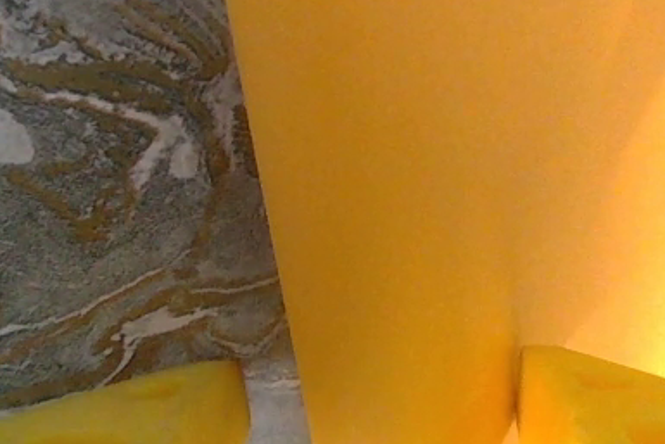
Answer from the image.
Aiming the tool tip at the paper at pixel column 525, row 59 without moving forward requires 20 millimetres to the right and 42 millimetres up.
From the lens, the paper at pixel column 525, row 59 is about 89 millimetres away.
